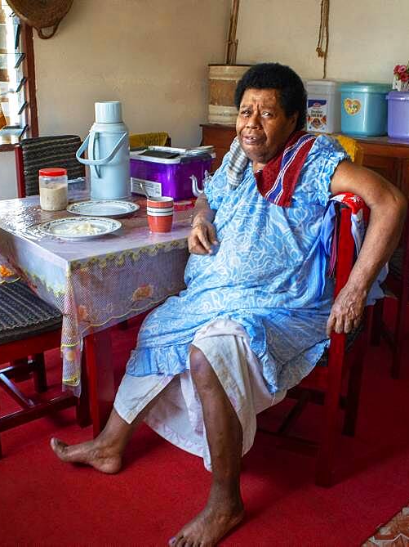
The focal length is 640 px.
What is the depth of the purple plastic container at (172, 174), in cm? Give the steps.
Edge pixels: (129, 167), (213, 167)
Actual span ≈ 32.2 cm
Apparent span = 213 − 129 = 84 px
Distance = focal length × actual span / apparent span = 640 × 32.2 / 84 = 245.3 cm
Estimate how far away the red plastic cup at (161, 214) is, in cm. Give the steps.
Edge pixels: (160, 196), (160, 233)
Actual span ≈ 11.4 cm
Apparent span = 233 − 196 = 37 px
Distance = focal length × actual span / apparent span = 640 × 11.4 / 37 = 197.2 cm
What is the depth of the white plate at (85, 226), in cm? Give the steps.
Edge pixels: (39, 227), (121, 227)
Actual span ≈ 26.2 cm
Apparent span = 121 − 39 = 82 px
Distance = focal length × actual span / apparent span = 640 × 26.2 / 82 = 204.5 cm
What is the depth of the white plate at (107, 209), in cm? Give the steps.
Edge pixels: (67, 208), (139, 208)
Actual span ≈ 25.4 cm
Apparent span = 139 − 67 = 72 px
Distance = focal length × actual span / apparent span = 640 × 25.4 / 72 = 225.8 cm
